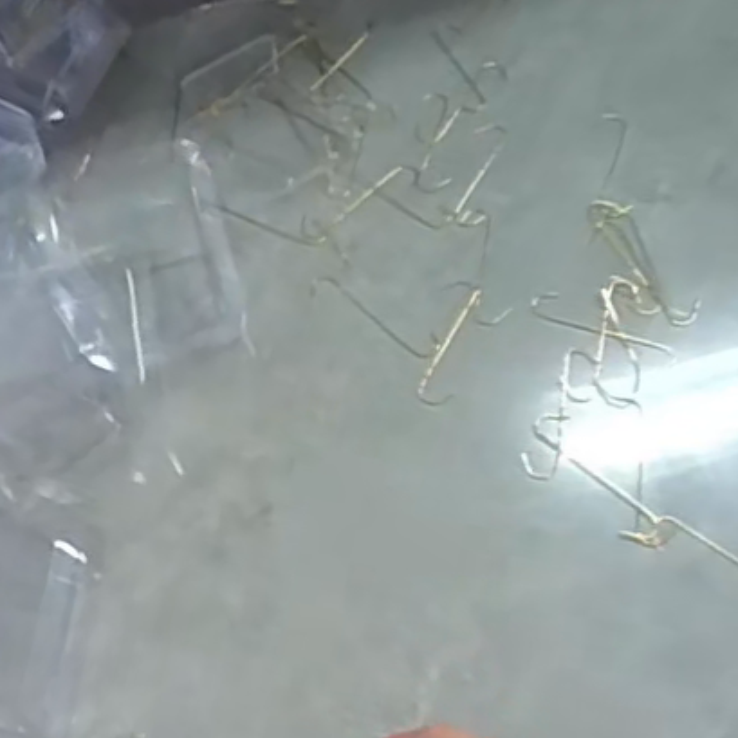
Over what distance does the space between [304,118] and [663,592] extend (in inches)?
10.93

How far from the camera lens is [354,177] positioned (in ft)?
1.552

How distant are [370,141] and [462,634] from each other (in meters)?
0.243

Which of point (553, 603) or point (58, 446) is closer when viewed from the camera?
point (553, 603)

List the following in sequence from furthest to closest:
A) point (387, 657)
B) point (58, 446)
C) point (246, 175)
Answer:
point (246, 175) → point (58, 446) → point (387, 657)

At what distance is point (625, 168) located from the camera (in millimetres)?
472

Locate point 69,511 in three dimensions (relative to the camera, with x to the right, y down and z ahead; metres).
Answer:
(-0.116, 0.055, 0.388)

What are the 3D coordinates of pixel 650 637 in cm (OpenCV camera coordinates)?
(9.8, 9.4, 35.0)

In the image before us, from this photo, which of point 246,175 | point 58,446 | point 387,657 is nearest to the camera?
point 387,657

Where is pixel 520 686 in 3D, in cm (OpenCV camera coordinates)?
(5.2, 10.9, 34.3)

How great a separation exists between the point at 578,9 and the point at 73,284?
0.981ft

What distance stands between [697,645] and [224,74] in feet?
1.111

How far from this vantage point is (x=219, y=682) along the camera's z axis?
1.151 ft

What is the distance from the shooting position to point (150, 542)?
0.382m

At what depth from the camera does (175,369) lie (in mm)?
420

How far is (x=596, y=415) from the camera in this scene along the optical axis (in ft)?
1.309

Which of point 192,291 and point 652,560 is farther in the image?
point 192,291

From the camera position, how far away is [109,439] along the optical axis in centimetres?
40.5

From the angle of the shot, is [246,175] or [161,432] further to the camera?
[246,175]

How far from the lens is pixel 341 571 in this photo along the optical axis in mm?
366

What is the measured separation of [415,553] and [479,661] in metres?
0.045

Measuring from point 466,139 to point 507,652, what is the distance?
0.815ft

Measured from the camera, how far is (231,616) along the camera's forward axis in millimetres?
363
